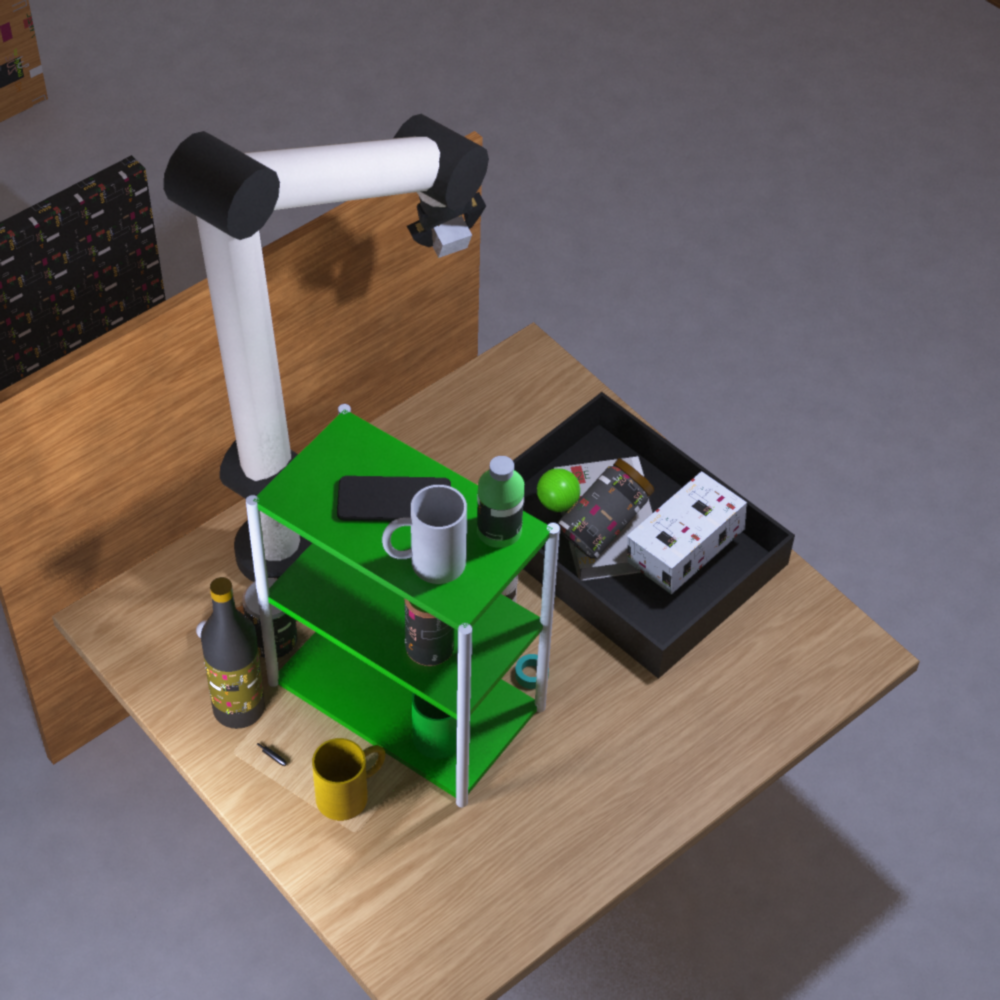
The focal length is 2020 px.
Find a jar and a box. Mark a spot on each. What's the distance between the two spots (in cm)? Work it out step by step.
Jar: at (605, 508), depth ≈ 301.0 cm
Box: at (686, 532), depth ≈ 301.7 cm
Offset in the image plane ≈ 12.6 cm
Depth offset = 301.7 − 301.0 = 0.7 cm
Distance = √(offset in the image plane² + depth offset²) = √(12.6² + 0.7²) = 12.6 cm
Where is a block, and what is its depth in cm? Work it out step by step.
Position in the image: (451, 237)
Opposite edges: (432, 246), (468, 229)
Apparent size = √((468 − 432)² + (246 − 229)²) = 40 px
Actual size ≈ 6.0 cm
Distance from the camera = focal length × actual size ÷ apparent size = 2020 × 6.0 ÷ 40 = 303.0 cm
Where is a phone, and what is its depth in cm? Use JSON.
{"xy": [380, 496], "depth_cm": 262.0}
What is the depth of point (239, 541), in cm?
307.6
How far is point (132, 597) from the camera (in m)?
3.050
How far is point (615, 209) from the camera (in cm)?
449.4
